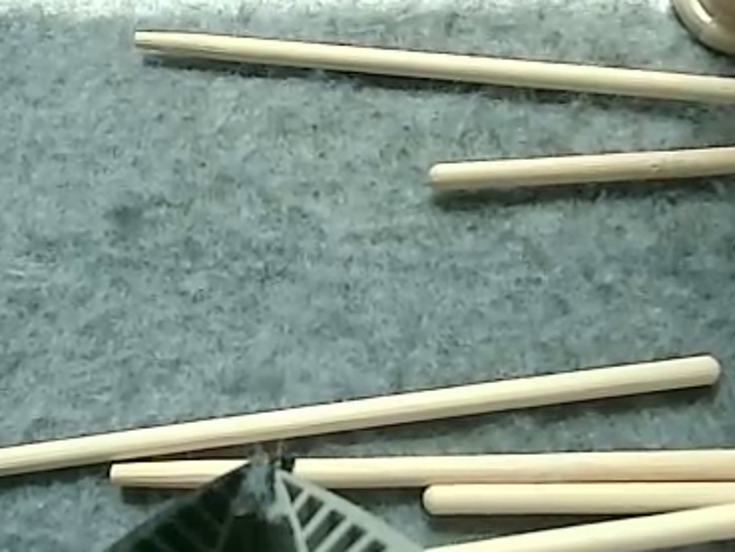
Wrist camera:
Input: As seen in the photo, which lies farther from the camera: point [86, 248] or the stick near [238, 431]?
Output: Point [86, 248]
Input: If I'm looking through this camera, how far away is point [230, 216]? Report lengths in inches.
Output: 8 in
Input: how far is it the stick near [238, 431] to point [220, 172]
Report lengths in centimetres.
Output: 6 cm
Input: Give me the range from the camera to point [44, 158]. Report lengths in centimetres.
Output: 21 cm
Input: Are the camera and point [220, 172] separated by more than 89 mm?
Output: Yes
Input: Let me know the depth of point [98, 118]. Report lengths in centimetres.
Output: 22 cm
